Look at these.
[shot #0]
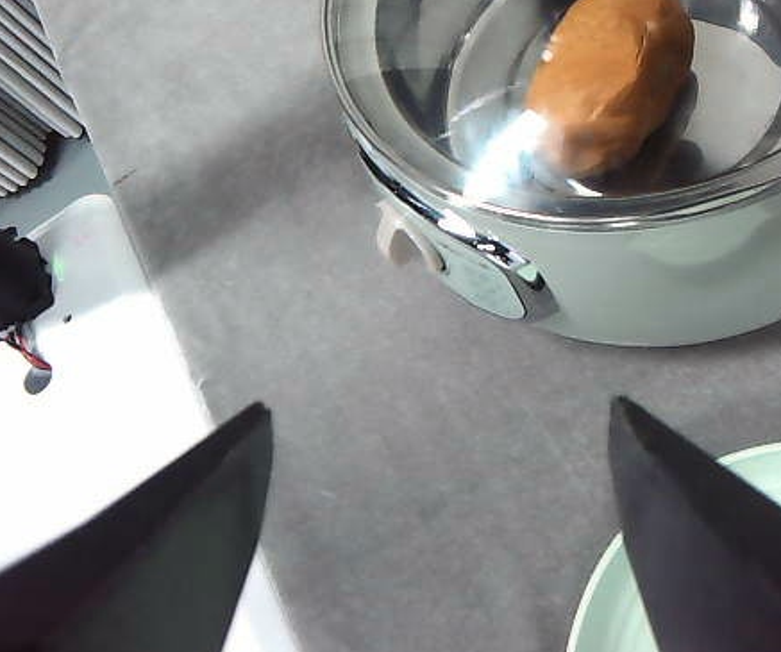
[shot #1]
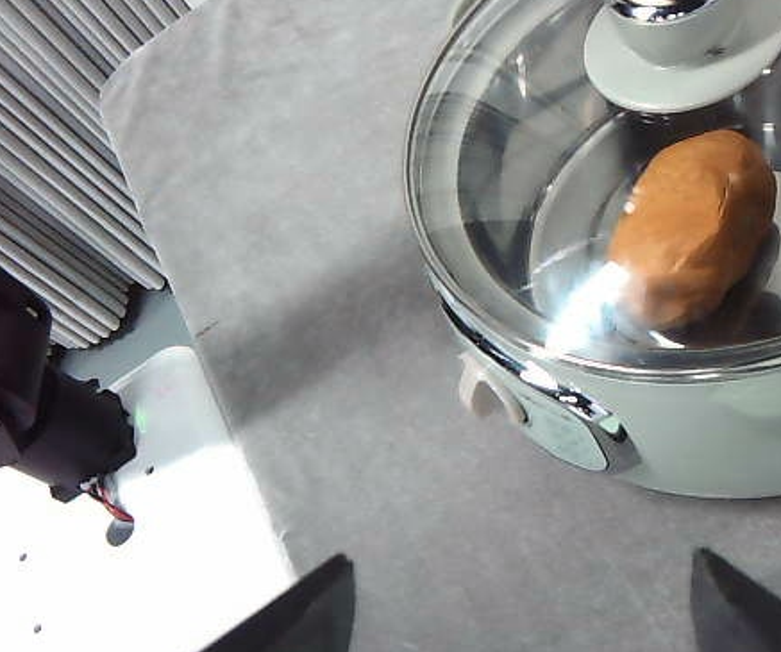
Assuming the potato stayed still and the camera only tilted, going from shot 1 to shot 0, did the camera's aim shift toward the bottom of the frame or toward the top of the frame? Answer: toward the bottom of the frame
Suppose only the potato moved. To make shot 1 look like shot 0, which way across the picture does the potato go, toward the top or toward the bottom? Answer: toward the top
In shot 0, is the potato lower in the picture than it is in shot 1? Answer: no
